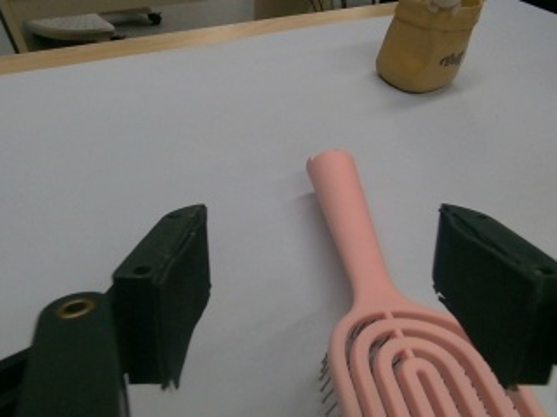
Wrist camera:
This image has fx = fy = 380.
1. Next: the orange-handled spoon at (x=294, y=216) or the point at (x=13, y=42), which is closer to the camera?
Not in view
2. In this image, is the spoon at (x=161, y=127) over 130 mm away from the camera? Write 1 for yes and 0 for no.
No spoon in this image
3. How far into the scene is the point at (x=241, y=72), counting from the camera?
373 mm
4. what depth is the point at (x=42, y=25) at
1599 mm
